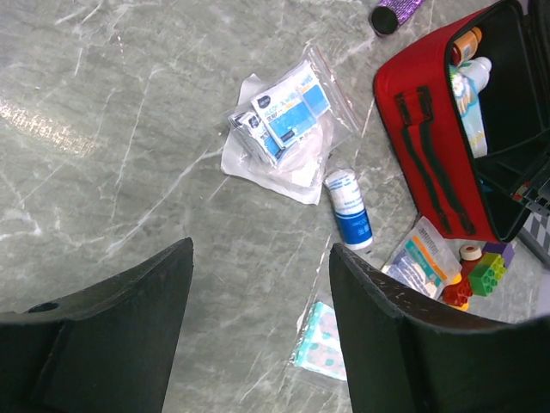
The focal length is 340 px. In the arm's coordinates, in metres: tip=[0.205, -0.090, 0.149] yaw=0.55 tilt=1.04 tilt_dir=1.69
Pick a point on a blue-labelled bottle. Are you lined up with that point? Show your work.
Blue-labelled bottle: at (352, 218)
Going straight down, the gripper lands at: (163, 232)
Gap right in the picture: about 0.181 m
Gap up in the picture: about 0.011 m
Picture right, in the arm's axes = (cos(yaw), sin(yaw)) = (cos(0.55), sin(0.55)) = (0.853, 0.523)
Picture up, in the arm's axes = (-sin(yaw), cos(yaw)) = (-0.523, 0.853)
Move = gap right * picture right + gap up * picture up = 0.181 * (0.853, 0.523) + 0.011 * (-0.523, 0.853) = (0.149, 0.104) m
Goal = tip + move = (0.205, -0.090) + (0.149, 0.104) = (0.354, 0.014) m
Distance to move = sqrt(0.149^2 + 0.104^2) = 0.182 m
Lined up (within 0.02 m)? 0.182 >= 0.02, so no
